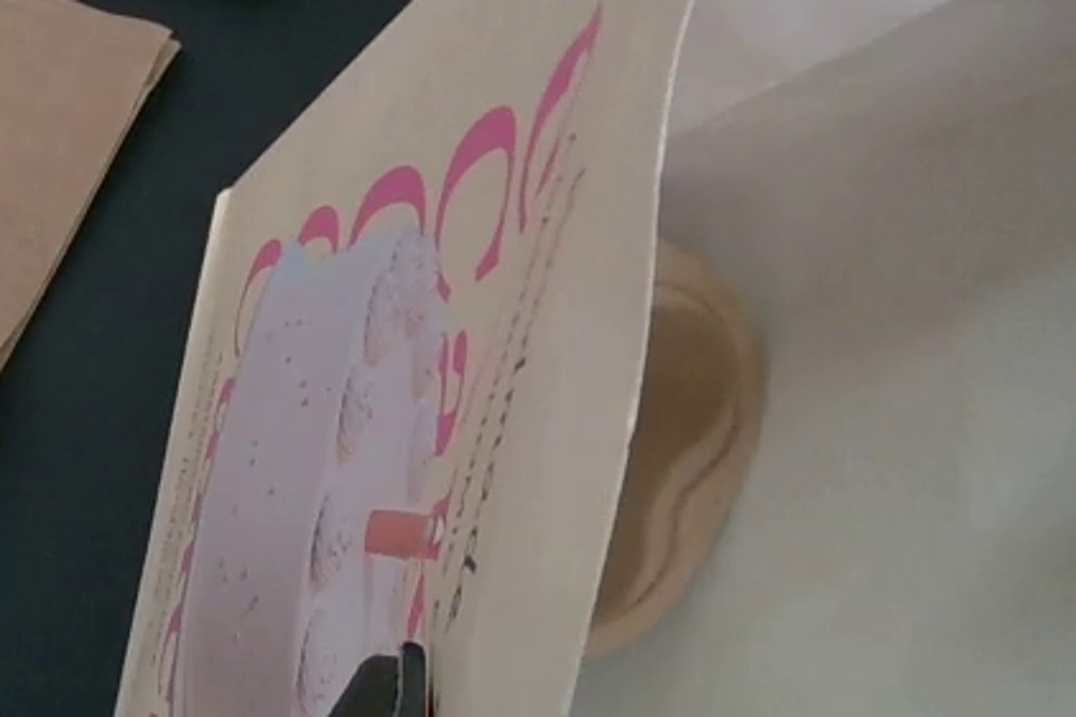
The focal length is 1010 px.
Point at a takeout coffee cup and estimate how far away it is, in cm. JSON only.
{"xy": [697, 427], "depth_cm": 24.2}
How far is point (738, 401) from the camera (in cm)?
24.4
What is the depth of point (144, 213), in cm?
47.0
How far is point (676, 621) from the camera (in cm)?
24.8
